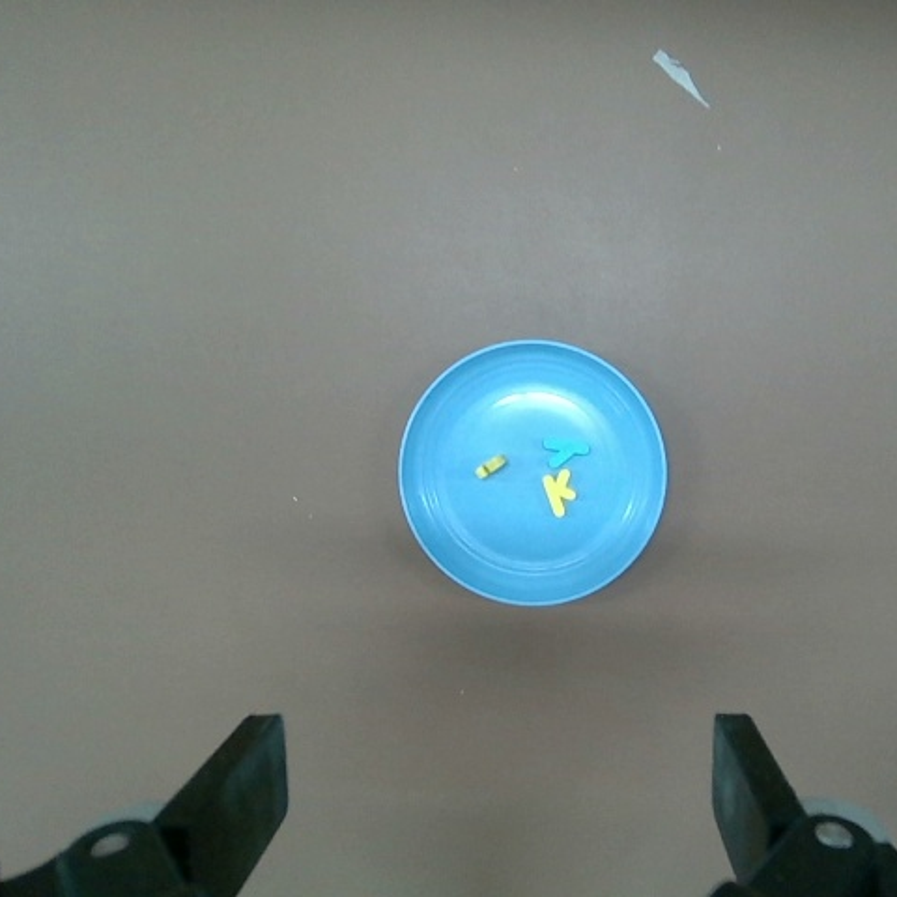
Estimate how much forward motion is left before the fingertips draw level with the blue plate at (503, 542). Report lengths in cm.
About 38.8cm, forward only.
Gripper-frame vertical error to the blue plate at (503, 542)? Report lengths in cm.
It's 3.8cm down in the gripper's frame.
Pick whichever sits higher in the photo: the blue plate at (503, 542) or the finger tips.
The blue plate at (503, 542) is higher in the photo.
